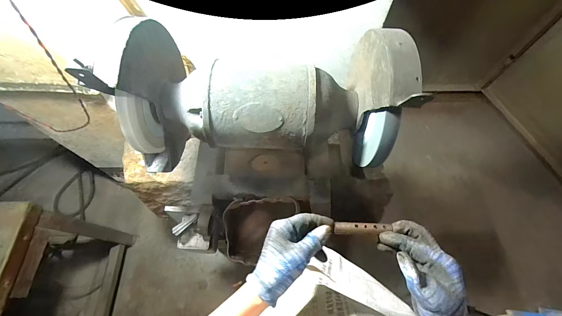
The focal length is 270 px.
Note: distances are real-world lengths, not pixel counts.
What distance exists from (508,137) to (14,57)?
7.315ft

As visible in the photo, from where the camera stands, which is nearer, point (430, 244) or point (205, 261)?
point (430, 244)

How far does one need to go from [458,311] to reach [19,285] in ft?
3.535

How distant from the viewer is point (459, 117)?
1659mm

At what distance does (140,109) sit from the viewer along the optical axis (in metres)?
0.434

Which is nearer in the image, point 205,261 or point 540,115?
point 205,261

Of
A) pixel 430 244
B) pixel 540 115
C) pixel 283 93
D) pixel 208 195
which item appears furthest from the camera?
pixel 540 115

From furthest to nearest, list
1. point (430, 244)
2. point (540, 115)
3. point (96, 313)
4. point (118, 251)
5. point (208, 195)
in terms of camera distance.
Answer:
point (540, 115)
point (118, 251)
point (96, 313)
point (208, 195)
point (430, 244)

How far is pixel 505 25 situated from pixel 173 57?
5.666ft

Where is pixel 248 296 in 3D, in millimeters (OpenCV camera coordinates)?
(-39, 167, 319)

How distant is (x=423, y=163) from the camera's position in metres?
1.500

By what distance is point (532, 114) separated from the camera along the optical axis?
149.1 cm

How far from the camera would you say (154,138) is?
0.489 metres

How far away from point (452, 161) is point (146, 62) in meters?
1.727

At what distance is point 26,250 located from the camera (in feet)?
2.535

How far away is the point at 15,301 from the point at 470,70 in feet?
8.651

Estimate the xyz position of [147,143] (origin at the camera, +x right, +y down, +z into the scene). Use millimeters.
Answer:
(-234, -26, 466)

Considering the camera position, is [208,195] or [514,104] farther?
[514,104]

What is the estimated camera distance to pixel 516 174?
1.508 meters

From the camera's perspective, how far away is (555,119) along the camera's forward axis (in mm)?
1406

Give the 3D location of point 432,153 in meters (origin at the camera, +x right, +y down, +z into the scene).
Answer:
(0.900, -0.026, 1.575)

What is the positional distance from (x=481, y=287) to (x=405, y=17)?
157.1cm

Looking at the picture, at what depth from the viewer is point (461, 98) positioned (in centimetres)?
172.0
